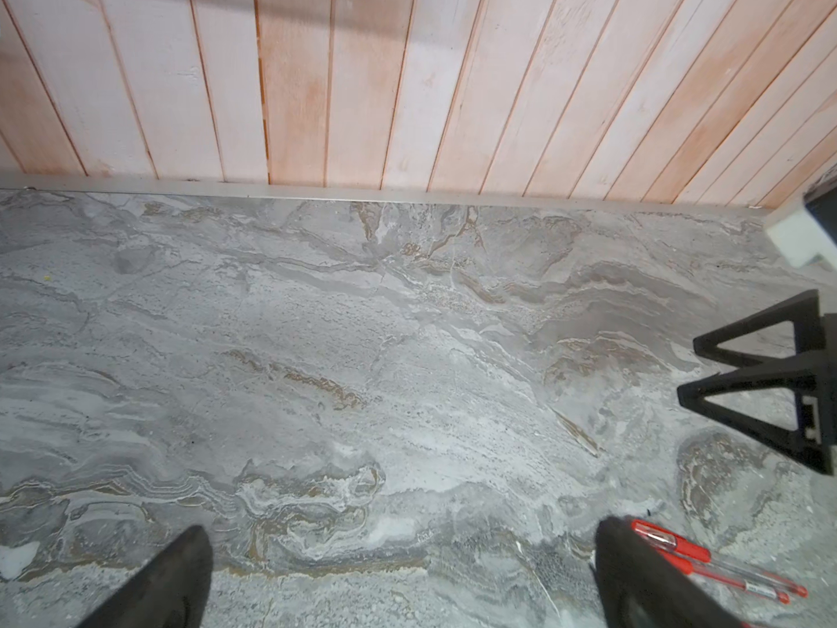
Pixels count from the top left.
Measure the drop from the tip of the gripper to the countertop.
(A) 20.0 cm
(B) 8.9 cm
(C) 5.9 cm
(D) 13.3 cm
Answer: A
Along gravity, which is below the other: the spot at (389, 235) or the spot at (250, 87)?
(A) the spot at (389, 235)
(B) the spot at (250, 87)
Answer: A
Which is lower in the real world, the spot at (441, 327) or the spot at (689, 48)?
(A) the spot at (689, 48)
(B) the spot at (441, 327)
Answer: B
